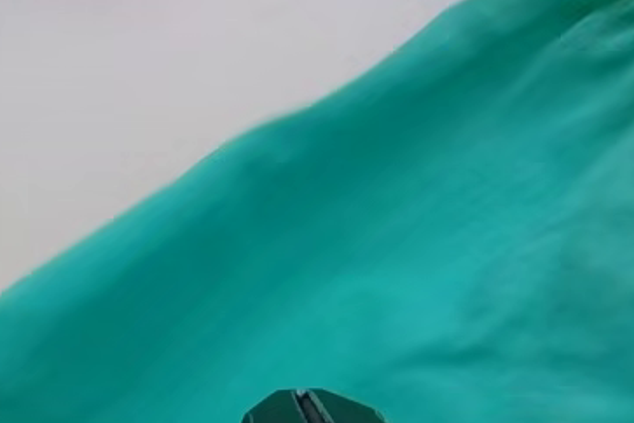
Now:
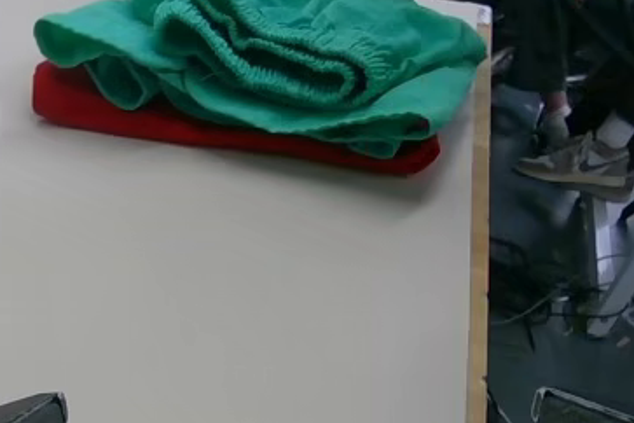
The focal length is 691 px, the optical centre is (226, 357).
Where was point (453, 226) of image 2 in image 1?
out of view
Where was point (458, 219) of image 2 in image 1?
out of view
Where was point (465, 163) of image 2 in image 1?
out of view
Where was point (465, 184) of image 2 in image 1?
out of view
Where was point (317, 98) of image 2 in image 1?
out of view
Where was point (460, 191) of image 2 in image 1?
out of view
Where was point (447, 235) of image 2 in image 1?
out of view
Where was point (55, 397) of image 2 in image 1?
on the gripper
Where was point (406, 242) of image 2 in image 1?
out of view
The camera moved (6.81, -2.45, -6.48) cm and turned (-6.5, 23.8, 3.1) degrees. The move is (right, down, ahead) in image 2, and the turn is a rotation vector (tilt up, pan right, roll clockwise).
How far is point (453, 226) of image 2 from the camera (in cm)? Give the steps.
Match in image 1: out of view, so can't triangulate
Depth by eye ≈ 33.7 cm
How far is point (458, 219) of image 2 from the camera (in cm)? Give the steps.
Match in image 1: out of view, so can't triangulate
Depth by eye ≈ 34.3 cm
